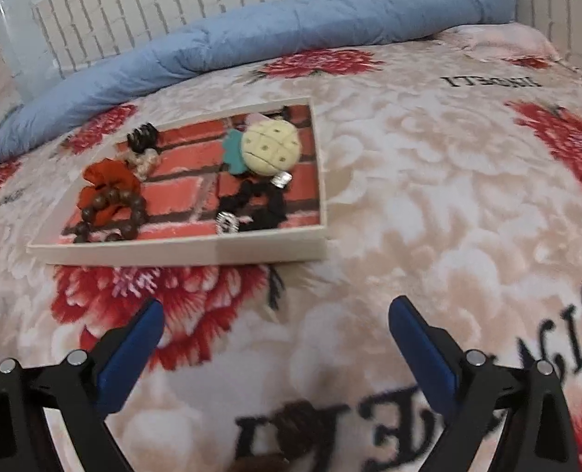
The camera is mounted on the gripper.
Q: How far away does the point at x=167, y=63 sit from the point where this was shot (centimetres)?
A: approx. 61 centimetres
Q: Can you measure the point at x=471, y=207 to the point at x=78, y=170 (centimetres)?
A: approx. 59 centimetres
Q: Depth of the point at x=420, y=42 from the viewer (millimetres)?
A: approx. 604 millimetres
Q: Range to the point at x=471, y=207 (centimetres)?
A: approx. 21 centimetres
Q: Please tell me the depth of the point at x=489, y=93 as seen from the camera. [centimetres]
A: approx. 35 centimetres
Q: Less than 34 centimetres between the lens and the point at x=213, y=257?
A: yes
